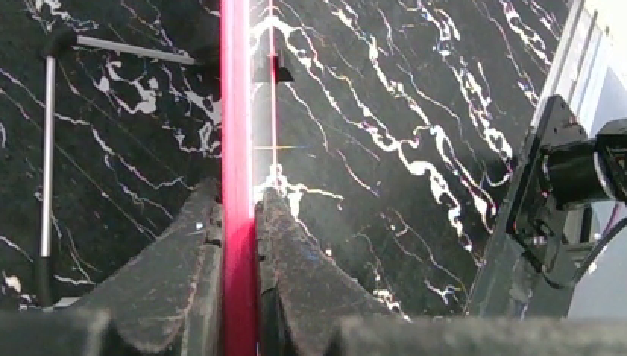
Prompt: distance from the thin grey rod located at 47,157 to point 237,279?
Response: 267 millimetres

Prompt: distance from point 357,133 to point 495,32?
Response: 259 millimetres

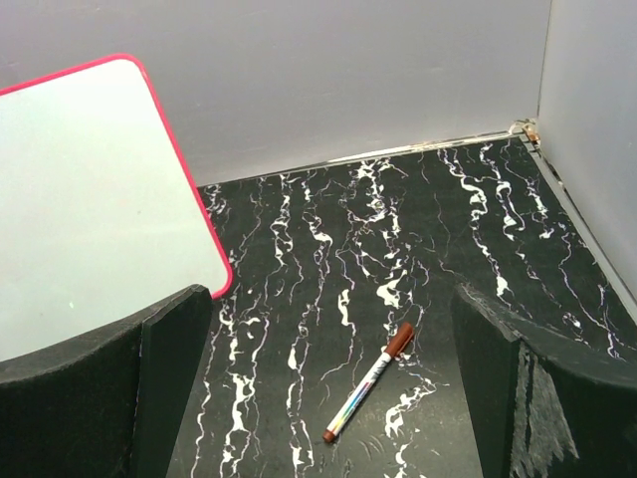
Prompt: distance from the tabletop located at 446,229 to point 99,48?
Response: 556 millimetres

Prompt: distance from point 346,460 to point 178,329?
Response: 301 millimetres

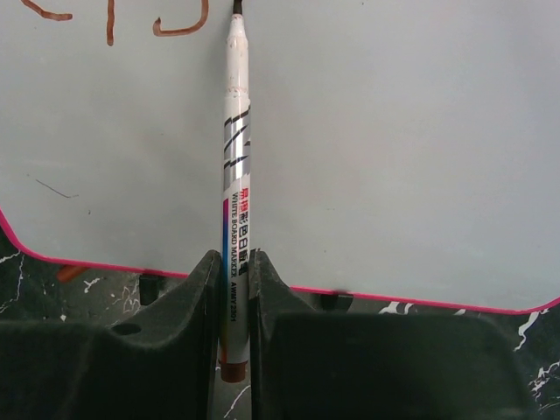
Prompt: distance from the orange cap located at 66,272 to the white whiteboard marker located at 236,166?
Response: 230 millimetres

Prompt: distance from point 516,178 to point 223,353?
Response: 175 millimetres

